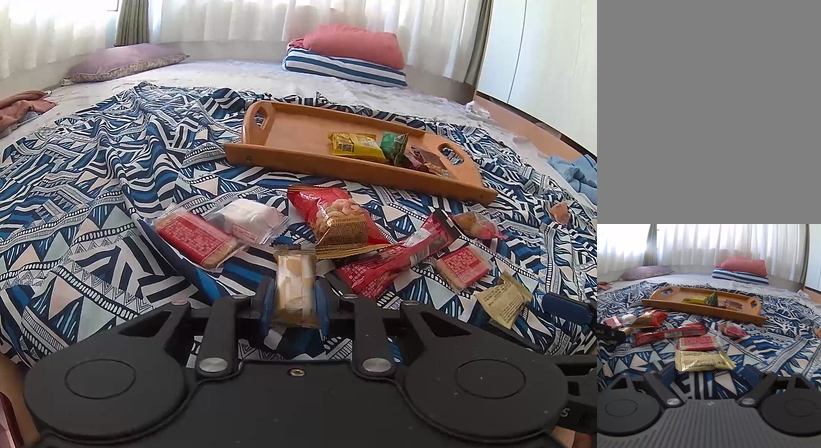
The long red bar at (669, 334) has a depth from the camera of 0.226 m.
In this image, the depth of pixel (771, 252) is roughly 1.347 m.
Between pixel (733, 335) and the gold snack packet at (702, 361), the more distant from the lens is pixel (733, 335).
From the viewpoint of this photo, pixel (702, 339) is 0.228 m away.
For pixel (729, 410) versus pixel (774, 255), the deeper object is pixel (774, 255).
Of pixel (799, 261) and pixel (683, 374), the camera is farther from pixel (799, 261).
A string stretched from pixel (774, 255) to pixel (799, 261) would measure 0.416 m.
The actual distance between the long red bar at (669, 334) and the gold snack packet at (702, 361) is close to 0.097 m.
